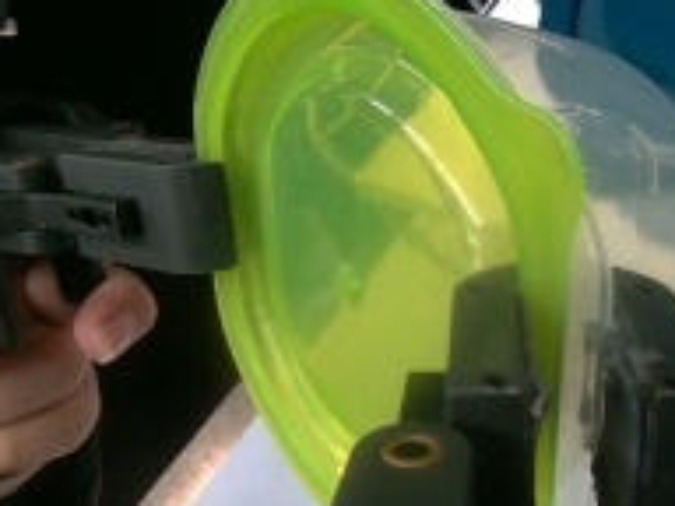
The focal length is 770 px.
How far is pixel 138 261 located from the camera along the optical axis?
0.18 meters

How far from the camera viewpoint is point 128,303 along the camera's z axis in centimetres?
22.4

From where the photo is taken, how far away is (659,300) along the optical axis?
104 mm

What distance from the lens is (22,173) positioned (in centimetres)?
17.8

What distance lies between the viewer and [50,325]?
0.24 m

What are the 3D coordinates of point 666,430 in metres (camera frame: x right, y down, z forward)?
(0.035, 0.019, 0.076)

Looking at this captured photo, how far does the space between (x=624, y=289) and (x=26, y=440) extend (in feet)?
0.65

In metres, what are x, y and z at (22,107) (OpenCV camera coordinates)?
(-0.085, -0.040, 0.233)

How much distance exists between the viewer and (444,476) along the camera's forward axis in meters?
0.07

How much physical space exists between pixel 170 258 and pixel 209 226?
0.035 ft

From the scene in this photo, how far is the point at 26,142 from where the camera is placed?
8.31 inches

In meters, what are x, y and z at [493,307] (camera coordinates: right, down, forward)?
(0.022, 0.008, 0.107)

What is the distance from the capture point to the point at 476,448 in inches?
3.22

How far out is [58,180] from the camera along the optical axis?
0.18m
